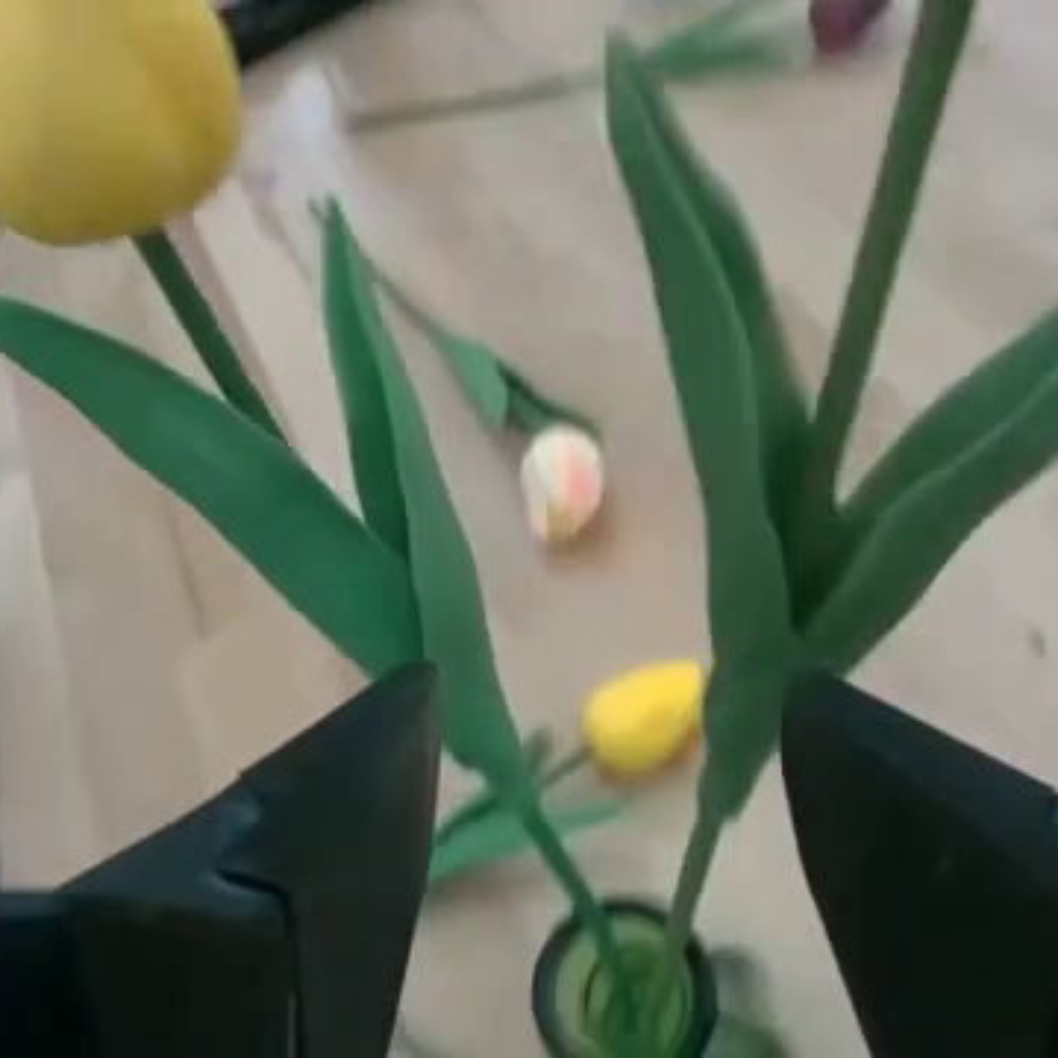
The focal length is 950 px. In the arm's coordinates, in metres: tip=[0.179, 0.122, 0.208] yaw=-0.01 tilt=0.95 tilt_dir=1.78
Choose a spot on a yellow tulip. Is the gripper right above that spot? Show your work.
Yellow tulip: at (63, 98)
Where the gripper would land: (773, 963)
Offset right in the image ≈ -0.045 m
Offset up in the image ≈ 0.051 m
Image right, in the arm's axes = (cos(yaw), sin(yaw)) = (cos(-0.01), sin(-0.01)) = (1.000, -0.010)
Image up, in the arm's axes = (-sin(yaw), cos(yaw)) = (0.010, 1.000)
Move = offset right × image right + offset up × image up = -0.045 × (1.000, -0.010) + 0.051 × (0.010, 1.000) = (-0.044, 0.051) m
New position = tip + move = (0.179, 0.122) + (-0.044, 0.051) = (0.135, 0.173) m
Distance to move = √((-0.044)² + 0.051²) = 0.067 m
Lined up (within 0.02 m)? 0.067 ≥ 0.02, so no
